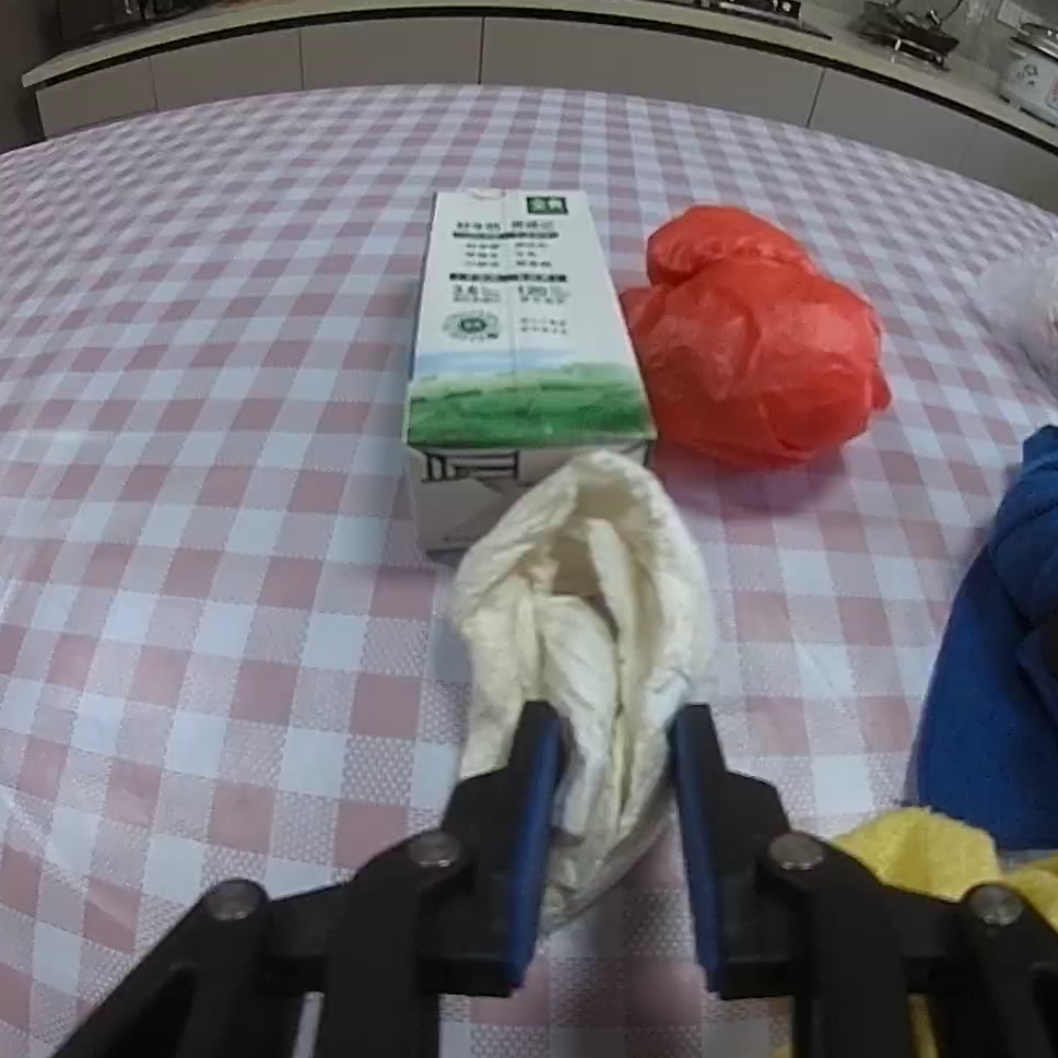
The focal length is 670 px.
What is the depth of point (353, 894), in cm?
6.7
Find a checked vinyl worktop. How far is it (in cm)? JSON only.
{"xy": [85, 467], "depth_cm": 16.2}
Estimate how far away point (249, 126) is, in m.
0.330
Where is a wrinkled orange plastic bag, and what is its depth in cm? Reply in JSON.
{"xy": [757, 357], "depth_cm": 16.1}
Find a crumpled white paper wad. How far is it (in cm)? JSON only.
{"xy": [588, 598], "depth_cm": 13.1}
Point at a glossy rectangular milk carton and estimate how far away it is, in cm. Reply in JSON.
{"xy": [517, 336], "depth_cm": 15.7}
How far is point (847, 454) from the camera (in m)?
0.204
